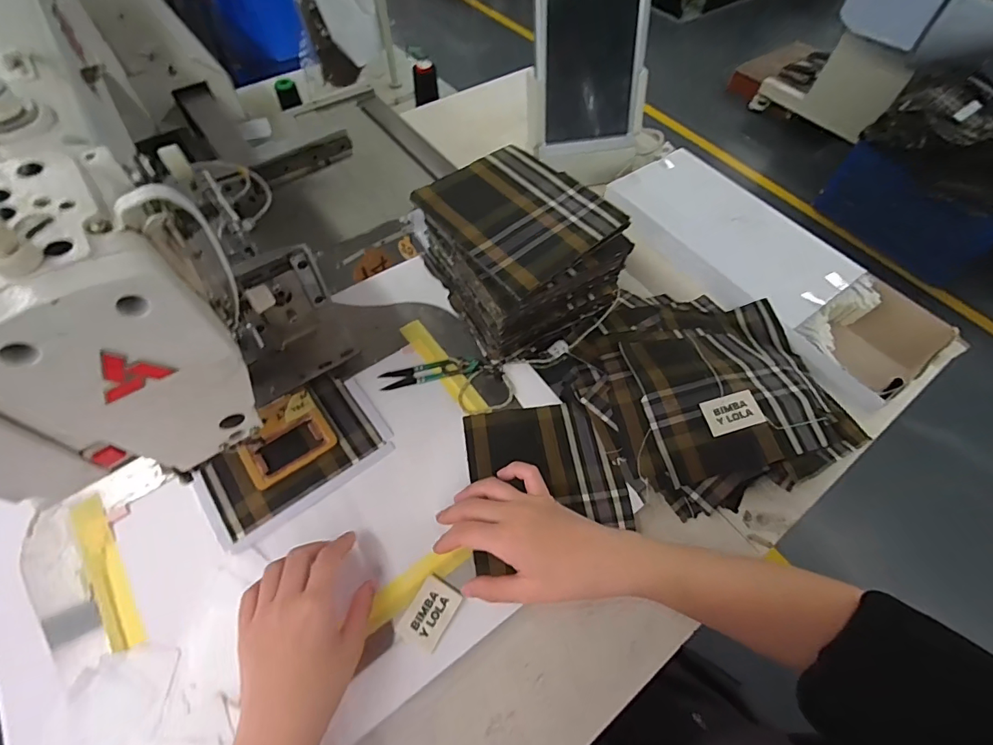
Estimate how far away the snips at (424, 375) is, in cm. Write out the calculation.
Opposite edges: (383, 386), (483, 366)
Real size ≈ 10.8 cm
Size in the image = √((483 - 383)² + (386 - 366)²) = 102 px
Focal length ≈ 460 px
Distance from the camera = focal length · real size / size in the image = 460 · 10.8 / 102 = 48.7 cm
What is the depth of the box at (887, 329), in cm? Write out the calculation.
Opposite edges: (832, 297), (925, 371)
Real size ≈ 14.0 cm
Size in the image = √((925 - 832)² + (371 - 297)²) = 119 px
Distance from the camera = focal length · real size / size in the image = 460 · 14.0 / 119 = 54.1 cm
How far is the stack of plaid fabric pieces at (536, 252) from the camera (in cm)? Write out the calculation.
Opposite edges: (478, 158), (571, 341)
Real size ≈ 22.6 cm
Size in the image = √((571 - 478)² + (341 - 158)²) = 205 px
Distance from the camera = focal length · real size / size in the image = 460 · 22.6 / 205 = 50.7 cm
